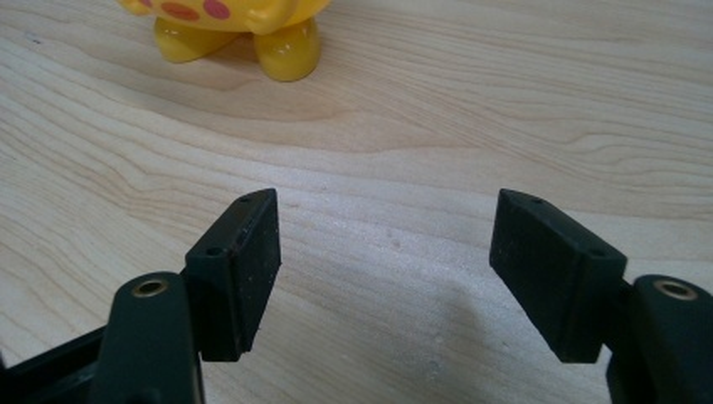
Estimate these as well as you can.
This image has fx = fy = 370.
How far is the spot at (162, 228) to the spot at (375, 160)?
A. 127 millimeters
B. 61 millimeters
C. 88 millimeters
C
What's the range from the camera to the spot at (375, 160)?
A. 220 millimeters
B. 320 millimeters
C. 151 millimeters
C
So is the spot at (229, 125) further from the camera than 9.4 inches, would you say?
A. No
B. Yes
A
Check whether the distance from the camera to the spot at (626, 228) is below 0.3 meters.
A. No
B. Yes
B
